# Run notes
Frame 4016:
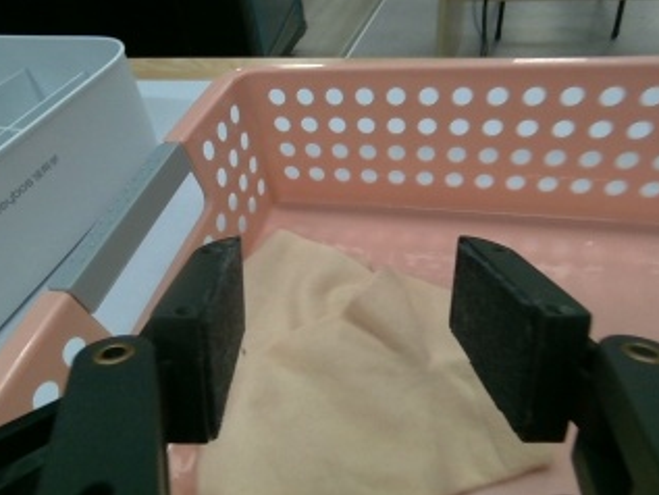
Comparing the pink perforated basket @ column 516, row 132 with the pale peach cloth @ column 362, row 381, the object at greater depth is the pink perforated basket.
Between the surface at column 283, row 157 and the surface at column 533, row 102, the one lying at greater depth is the surface at column 283, row 157.
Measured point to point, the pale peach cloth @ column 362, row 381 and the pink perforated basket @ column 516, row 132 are 134 millimetres apart.
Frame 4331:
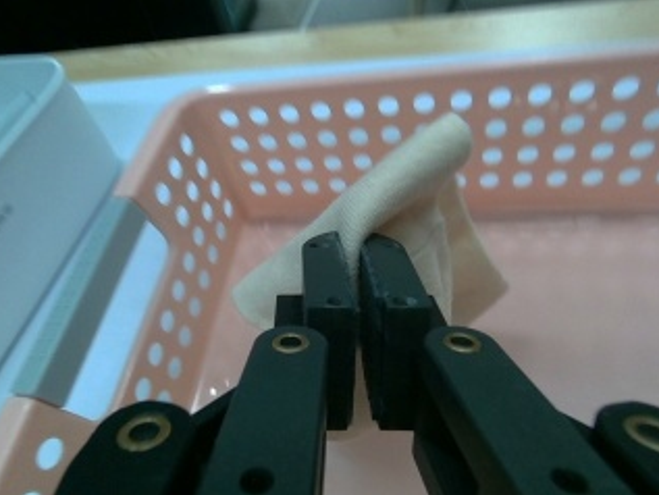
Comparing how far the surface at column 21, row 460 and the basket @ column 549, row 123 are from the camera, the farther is the basket @ column 549, row 123.
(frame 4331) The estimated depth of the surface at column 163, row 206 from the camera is 192 millimetres.
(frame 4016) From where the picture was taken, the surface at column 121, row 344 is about 66 millimetres away.
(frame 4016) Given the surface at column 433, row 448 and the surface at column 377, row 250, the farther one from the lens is the surface at column 377, row 250.
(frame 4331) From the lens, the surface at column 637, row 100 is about 179 millimetres away.
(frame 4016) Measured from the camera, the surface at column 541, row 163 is 220 millimetres away.
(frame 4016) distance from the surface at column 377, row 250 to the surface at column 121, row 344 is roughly 182 millimetres
